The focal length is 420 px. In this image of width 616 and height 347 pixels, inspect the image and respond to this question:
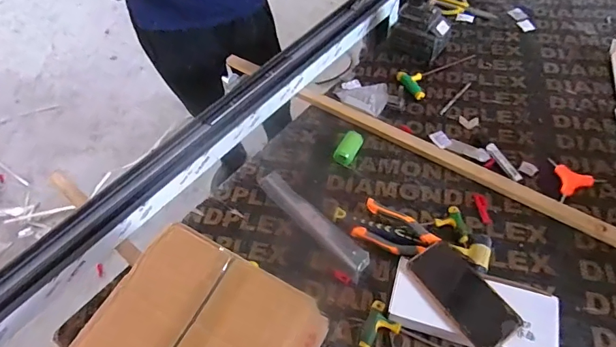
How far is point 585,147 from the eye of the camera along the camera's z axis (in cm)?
80.9

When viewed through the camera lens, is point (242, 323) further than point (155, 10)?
No

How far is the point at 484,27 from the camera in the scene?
1.042 metres

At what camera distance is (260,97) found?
2.801 ft

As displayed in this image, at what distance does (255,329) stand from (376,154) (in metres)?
0.458

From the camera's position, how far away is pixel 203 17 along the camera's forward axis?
1077mm

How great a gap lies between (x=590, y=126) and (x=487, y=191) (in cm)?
28.5

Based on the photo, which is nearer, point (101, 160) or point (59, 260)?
point (59, 260)

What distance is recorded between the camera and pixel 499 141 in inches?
32.22

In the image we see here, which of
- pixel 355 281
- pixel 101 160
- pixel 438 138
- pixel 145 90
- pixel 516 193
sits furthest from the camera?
pixel 145 90

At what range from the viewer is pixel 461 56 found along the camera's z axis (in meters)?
0.974

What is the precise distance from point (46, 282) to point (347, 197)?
51.1 centimetres

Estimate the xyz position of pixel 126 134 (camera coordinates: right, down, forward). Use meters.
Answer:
(-0.917, -0.196, 2.112)

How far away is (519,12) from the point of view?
1073 mm

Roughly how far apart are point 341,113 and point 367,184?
19.4cm

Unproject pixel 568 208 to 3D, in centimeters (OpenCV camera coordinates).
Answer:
(44.2, 5.9, 71.2)

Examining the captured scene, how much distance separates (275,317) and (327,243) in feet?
0.830

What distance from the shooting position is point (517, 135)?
0.826 metres

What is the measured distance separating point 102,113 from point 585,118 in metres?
1.981

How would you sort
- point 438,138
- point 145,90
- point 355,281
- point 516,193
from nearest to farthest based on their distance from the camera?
point 355,281 < point 516,193 < point 438,138 < point 145,90

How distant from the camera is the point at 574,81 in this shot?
0.912 metres

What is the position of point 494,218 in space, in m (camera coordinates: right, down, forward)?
(0.324, 0.079, 0.727)

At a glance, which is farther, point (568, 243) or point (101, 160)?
point (101, 160)
